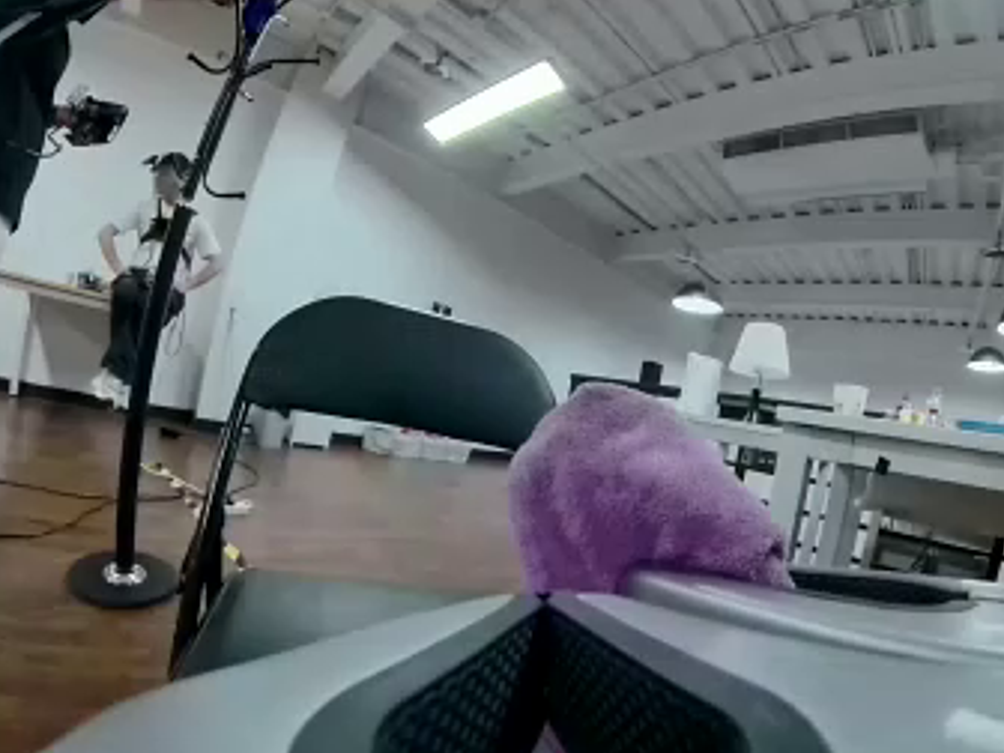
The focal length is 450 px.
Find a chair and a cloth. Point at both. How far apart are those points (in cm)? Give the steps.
Chair: pixel (383, 369), depth ≈ 59.6 cm
Cloth: pixel (637, 491), depth ≈ 12.8 cm
Difference in the image plane ≈ 23.8 cm
Depth difference = 59.6 − 12.8 = 46.8 cm
Distance = √(difference in the image plane² + depth difference²) = √(23.8² + 46.8²) = 52.5 cm
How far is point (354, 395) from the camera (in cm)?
56.7
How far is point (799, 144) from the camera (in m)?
2.612
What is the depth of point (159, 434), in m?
2.236
